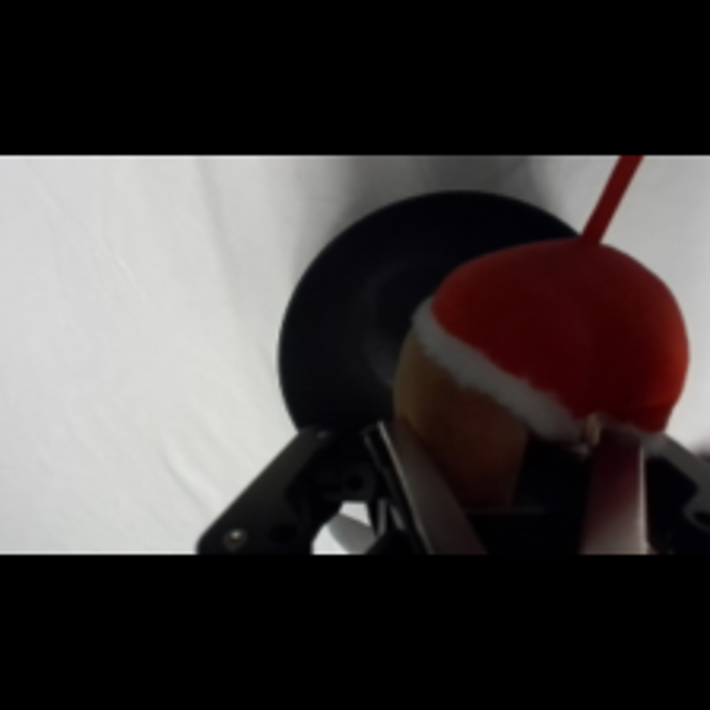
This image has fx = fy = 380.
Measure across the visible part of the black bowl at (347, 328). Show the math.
True size ≈ 14.6 cm
Opposite edges: (286, 404), (497, 197)
Apparent size = √((497 - 286)² + (404 - 197)²) = 296 px
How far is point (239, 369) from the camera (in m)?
0.277
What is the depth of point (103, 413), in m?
0.303
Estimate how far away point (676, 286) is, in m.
0.227
